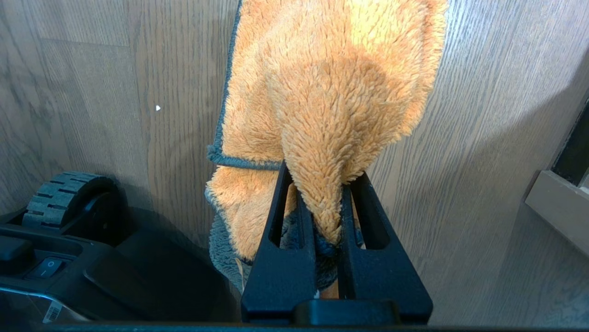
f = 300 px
Tell me the distance between the camera and the spot at (574, 42). I need it in metres.
approx. 0.38 metres
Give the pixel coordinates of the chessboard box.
chessboard box not found
